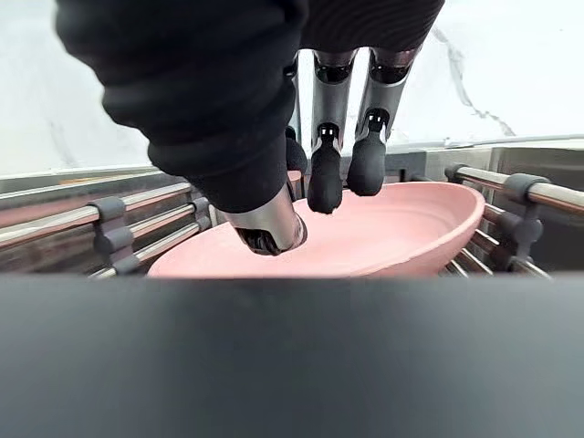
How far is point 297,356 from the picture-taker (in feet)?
0.115

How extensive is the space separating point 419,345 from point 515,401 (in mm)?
12

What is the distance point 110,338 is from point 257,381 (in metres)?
0.024

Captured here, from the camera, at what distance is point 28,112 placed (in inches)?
23.53

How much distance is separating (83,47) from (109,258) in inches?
8.20

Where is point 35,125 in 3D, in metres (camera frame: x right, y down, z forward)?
(-0.552, -0.231, 0.599)

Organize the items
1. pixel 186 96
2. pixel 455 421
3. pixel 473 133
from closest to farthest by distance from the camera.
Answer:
pixel 455 421, pixel 186 96, pixel 473 133

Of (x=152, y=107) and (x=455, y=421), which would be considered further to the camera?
(x=152, y=107)

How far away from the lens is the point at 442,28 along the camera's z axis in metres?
0.493

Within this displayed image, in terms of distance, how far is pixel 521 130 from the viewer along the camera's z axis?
49.0 cm

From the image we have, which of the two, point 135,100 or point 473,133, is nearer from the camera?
point 135,100

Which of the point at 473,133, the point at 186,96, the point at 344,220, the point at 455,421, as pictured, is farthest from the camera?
the point at 473,133

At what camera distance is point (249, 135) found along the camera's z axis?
0.197 ft

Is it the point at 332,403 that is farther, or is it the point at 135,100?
the point at 135,100

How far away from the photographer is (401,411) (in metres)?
0.031

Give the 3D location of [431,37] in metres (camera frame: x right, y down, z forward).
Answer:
(0.267, -0.351, 0.498)

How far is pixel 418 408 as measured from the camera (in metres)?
0.031

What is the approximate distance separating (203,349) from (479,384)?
3.5 centimetres

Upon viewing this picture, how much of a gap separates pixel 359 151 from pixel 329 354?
0.098 m

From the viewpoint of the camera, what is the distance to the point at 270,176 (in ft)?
0.238

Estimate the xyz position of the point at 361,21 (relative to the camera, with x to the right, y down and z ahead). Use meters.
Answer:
(0.017, -0.047, 0.062)

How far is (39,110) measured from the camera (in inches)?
23.29
